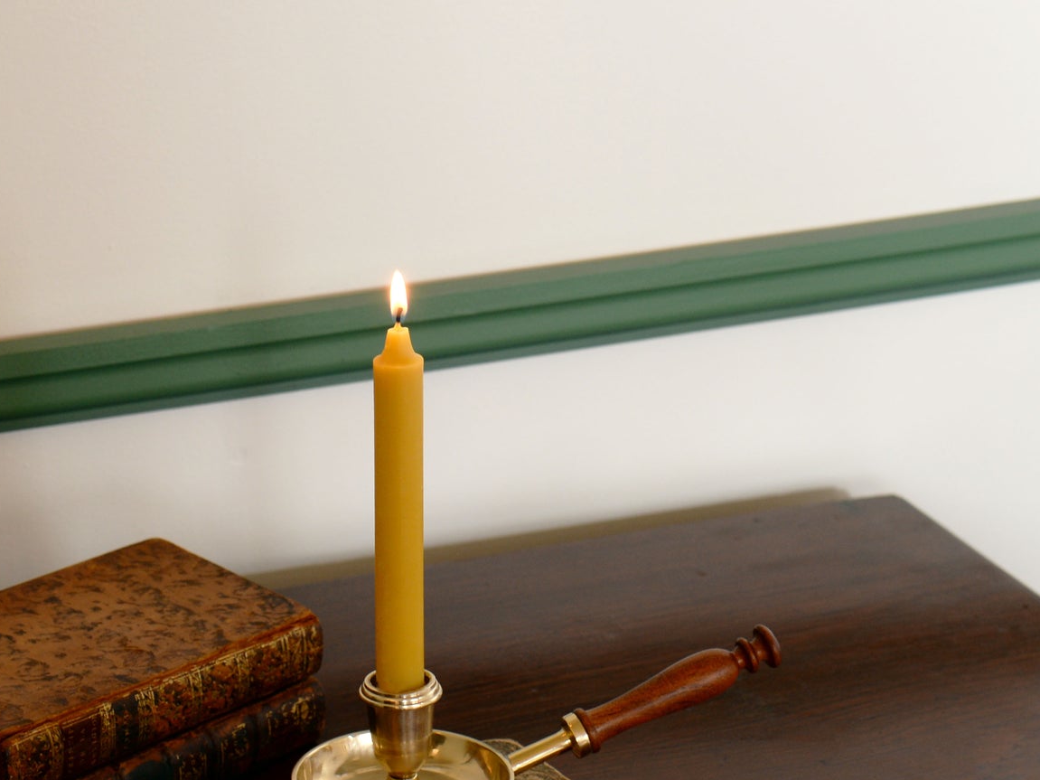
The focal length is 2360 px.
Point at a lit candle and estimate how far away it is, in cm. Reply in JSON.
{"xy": [397, 504], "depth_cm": 95.0}
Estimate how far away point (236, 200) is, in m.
1.229
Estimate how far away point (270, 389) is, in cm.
127.4
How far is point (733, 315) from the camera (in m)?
1.343
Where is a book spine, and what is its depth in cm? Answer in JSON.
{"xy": [158, 709], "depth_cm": 102.2}
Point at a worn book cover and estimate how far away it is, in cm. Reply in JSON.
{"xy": [77, 667], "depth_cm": 102.7}
